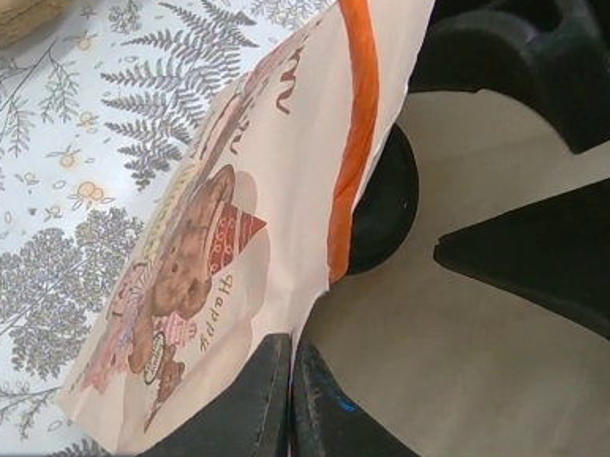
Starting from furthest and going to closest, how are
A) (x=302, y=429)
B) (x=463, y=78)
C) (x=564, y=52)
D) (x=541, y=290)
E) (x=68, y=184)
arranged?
(x=68, y=184), (x=541, y=290), (x=463, y=78), (x=564, y=52), (x=302, y=429)

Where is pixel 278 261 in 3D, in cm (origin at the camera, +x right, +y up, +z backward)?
(-0.6, -0.8, -14.9)

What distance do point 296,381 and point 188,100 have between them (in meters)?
0.36

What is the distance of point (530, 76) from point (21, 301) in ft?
1.16

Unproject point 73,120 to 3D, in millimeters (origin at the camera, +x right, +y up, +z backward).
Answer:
(-158, 73, -425)

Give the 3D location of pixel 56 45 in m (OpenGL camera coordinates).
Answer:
(-0.174, 0.128, -0.439)

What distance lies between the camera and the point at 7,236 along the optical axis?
39.5cm

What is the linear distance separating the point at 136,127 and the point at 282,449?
378 mm

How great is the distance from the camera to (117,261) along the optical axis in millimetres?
402

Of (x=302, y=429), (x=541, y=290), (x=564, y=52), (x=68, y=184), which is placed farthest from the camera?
(x=68, y=184)

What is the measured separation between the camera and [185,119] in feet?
1.45

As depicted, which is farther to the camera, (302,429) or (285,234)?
(285,234)

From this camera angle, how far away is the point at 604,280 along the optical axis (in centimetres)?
19.5

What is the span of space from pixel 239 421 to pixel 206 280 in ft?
0.30

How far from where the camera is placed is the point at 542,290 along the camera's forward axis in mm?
206

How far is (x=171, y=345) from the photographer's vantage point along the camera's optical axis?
18.0cm

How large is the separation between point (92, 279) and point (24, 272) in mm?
42

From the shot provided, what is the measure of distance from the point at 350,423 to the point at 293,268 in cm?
5.8

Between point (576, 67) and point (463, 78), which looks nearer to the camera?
point (576, 67)

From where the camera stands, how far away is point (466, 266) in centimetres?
23.2

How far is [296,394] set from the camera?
0.11 m

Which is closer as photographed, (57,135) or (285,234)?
(285,234)

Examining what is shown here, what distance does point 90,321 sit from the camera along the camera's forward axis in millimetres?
388
